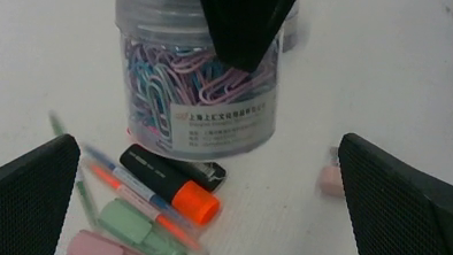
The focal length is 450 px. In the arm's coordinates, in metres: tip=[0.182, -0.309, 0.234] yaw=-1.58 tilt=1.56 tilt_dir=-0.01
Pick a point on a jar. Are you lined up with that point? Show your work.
Jar: pixel (196, 107)
Going straight down, the gripper lands at: (203, 167)
Gap right in the image ≈ 0.001 m
Gap up in the image ≈ 0.011 m
Image right, in the arm's axes = (cos(yaw), sin(yaw)) = (cos(-1.58), sin(-1.58)) = (-0.009, -1.000)
Image up, in the arm's axes = (-sin(yaw), cos(yaw)) = (1.000, -0.009)
Move = gap right × image right + gap up × image up = 0.001 × (-0.009, -1.000) + 0.011 × (1.000, -0.009) = (0.011, -0.001) m
Target = tip + move = (0.182, -0.309) + (0.011, -0.001) = (0.193, -0.310) m
Length of the move = √(0.011² + (-0.001)²) = 0.011 m
Lined up (within 0.02 m)? 0.011 < 0.02, so yes
